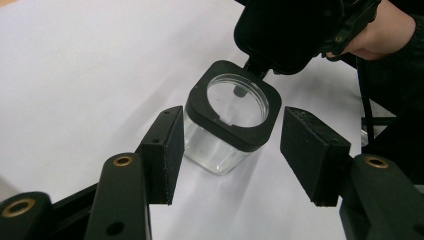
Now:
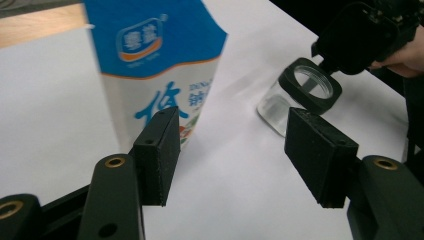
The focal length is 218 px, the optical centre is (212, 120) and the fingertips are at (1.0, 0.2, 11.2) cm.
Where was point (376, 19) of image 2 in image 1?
out of view
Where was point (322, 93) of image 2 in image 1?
[256, 109]
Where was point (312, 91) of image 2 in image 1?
[241, 110]
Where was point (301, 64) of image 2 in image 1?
[217, 74]
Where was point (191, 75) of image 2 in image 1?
out of view
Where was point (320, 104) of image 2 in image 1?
[251, 138]
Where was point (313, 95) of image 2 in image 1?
[238, 125]
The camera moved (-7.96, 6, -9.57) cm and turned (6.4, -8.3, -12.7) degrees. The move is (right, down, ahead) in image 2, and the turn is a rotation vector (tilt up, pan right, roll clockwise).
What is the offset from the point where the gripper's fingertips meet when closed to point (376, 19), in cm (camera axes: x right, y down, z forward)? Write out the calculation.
In image 1: out of view, so can't triangulate
Depth ≈ 25.7 cm
Right of the camera ≈ 19.6 cm
Down from the camera ≈ -12.0 cm
From the fingertips = (right, down, depth) - fingertips = (19.6, -12.0, 25.7) - (1.0, 0.2, 11.2) = (18.6, -12.2, 14.5) cm
Would the fingertips close on that exact spot? no
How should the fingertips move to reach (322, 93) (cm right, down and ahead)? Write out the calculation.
In image 1: (256, 109)
Lens distortion: small
With the camera's turn undone = (256, 109) rotated by (-6.4, 8.3, 12.7) degrees = (289, 147)
Disparity in y = 147 - 93 = 54 px
Pixels from centre = 147 - 120 = 27 px
Depth = (focal length * move down - pixels from centre * move ahead) / disparity = (218 * 6 - 27 * (-9.57)) / 54 = (1308 - (-258.39)) / 54 = 1566.39 / 54 = 29.0 cm
Right of the camera ≈ 14.8 cm
Down from the camera ≈ -3.6 cm
From the fingertips = (right, down, depth) - fingertips = (14.8, -3.6, 29.0) - (1.0, 0.2, 11.2) = (13.8, -3.8, 17.8) cm
Would the fingertips close on that exact spot? no
